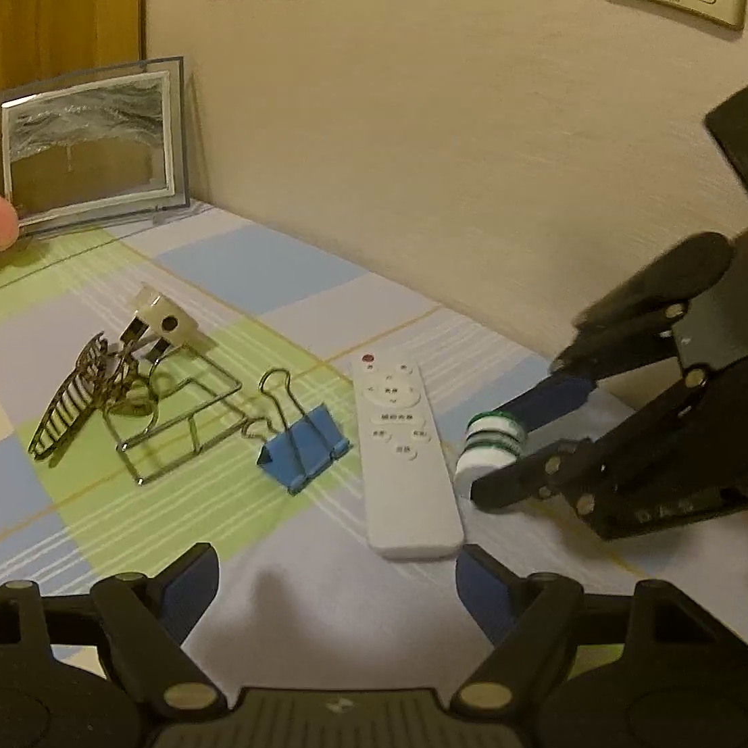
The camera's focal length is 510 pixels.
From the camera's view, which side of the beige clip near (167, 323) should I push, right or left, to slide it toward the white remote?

left

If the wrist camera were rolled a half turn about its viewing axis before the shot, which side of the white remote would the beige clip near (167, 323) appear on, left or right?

right

